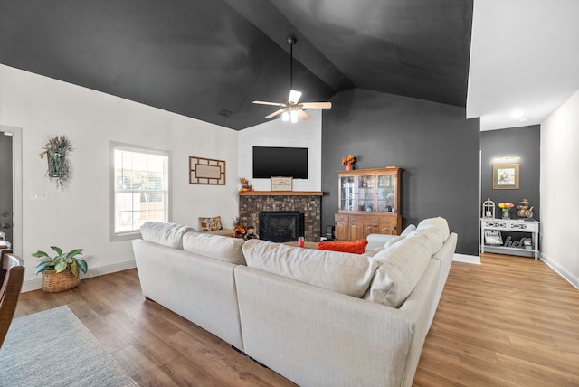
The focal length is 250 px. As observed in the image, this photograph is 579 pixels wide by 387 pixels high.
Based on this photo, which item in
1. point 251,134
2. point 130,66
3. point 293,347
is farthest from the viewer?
point 251,134

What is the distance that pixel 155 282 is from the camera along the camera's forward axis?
8.34ft

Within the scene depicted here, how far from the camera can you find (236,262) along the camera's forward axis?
1869mm

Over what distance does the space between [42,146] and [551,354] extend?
18.6 feet

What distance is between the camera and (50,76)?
330 centimetres

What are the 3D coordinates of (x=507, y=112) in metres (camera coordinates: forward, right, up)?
(4.21, 3.64, 1.35)

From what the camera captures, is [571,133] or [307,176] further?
[307,176]

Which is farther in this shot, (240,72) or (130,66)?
(240,72)

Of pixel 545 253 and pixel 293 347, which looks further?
pixel 545 253

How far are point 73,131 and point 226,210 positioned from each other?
3060 millimetres

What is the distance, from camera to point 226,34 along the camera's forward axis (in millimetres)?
3510

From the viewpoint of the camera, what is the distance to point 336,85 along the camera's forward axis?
5555mm

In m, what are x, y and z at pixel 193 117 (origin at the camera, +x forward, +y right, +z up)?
(5.09, -1.94, 1.52)

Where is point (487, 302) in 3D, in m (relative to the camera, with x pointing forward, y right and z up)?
(2.83, 2.21, -1.22)

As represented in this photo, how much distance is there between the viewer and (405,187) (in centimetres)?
505

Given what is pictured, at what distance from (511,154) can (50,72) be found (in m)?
7.83

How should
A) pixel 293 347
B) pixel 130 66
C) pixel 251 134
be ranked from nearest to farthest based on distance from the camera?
pixel 293 347, pixel 130 66, pixel 251 134

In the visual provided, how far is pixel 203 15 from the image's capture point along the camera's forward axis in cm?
312

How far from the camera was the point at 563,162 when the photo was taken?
3760 millimetres

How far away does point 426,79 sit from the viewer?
388cm

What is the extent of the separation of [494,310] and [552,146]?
11.1 ft

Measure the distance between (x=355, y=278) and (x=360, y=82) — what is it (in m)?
4.91

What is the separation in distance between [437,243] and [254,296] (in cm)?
157
